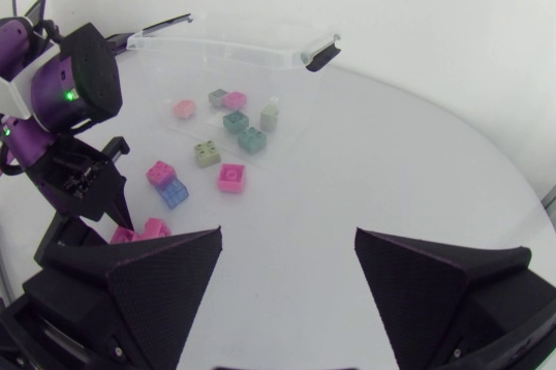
width across the pink brick at x=233, y=171 (inches) ... 1.3
the blue brick at x=175, y=192 camera range (inches) ... 10.4
Euclidean the blue brick at x=175, y=192–the pink brick at x=233, y=171 (inches) ... 3.2
